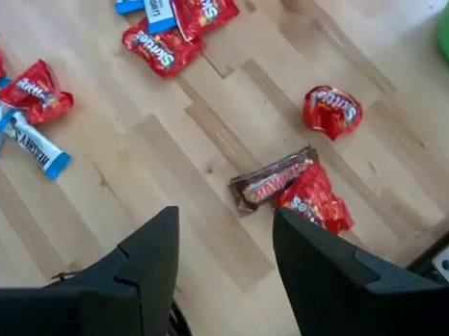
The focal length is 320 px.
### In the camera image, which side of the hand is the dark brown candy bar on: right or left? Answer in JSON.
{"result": "right"}

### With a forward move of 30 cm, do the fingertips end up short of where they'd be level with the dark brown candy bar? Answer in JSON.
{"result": false}

